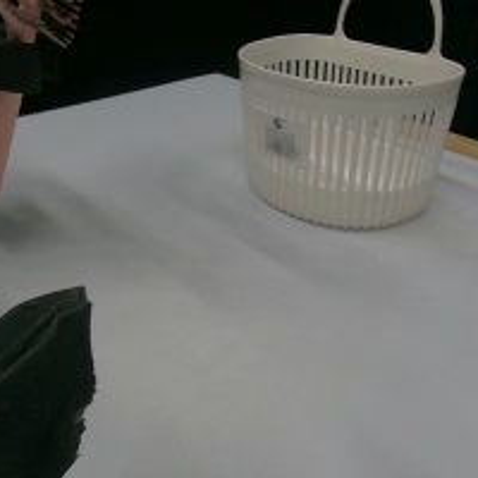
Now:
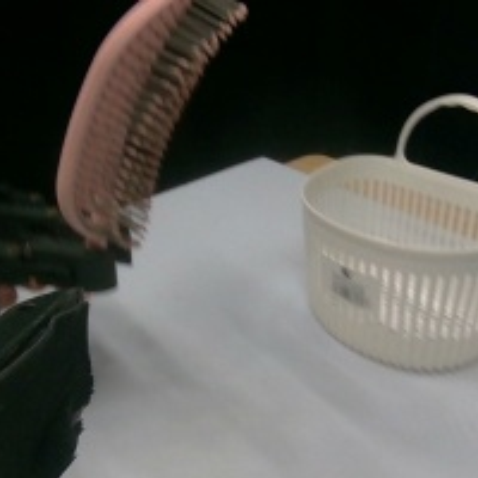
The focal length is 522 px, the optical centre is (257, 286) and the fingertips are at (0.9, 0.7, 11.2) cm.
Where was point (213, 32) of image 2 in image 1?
out of view
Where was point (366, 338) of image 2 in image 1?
[299, 195]
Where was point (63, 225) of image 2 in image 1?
out of view
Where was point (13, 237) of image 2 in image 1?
out of view
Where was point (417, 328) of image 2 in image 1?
[347, 182]
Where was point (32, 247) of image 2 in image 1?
out of view
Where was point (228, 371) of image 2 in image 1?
[163, 229]
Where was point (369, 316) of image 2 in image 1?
[299, 170]
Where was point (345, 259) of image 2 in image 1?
[276, 108]
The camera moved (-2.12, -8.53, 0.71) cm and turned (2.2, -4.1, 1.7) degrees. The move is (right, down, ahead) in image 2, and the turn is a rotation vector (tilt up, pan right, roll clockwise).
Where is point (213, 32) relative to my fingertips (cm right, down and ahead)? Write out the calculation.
Match in image 1: out of view, so can't triangulate
Depth ≈ 20.2 cm
Right of the camera = (x − centre x) × depth ÷ focal length = (213 − 257) × 20.2 ÷ 522 = -1.7 cm
Down from the camera = (y − centre y) × depth ÷ focal length = (32 − 286) × 20.2 ÷ 522 = -9.8 cm
From the fingertips = (right, down, depth) − fingertips = (-1.7, -9.8, 20.2) − (0.9, 0.7, 11.2) = (-2.6, -10.5, 9.0) cm
Is that point where the fingertips would close? no
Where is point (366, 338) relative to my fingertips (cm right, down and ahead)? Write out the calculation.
Match in image 1: (299, 195)
Lens distortion: small
Without the rotation = (299, 195) rotated by (-2.2, 4.1, -1.7) degrees = (334, 213)
Shift in y = 213 − 338 = -125 px
Pixels from centre = 213 − 286 = -73 px
Depth = (focal length × move down − pixels from centre × move ahead) ÷ shift = (522 × (-8.53) − (-73) × 0.71) ÷ (-125) = (-4452.66 − (-51.83)) ÷ (-125) = -4400.83 ÷ (-125) = 35.2 cm
Right of the camera = (x − centre x) × depth ÷ focal length = (366 − 257) × 35.2 ÷ 522 = 7.4 cm
Down from the camera = (y − centre y) × depth ÷ focal length = (338 − 286) × 35.2 ÷ 522 = 3.5 cm
From the fingertips = (right, down, depth) − fingertips = (7.4, 3.5, 35.2) − (0.9, 0.7, 11.2) = (6.5, 2.8, 24.0) cm
Is that point where the fingertips would close? no
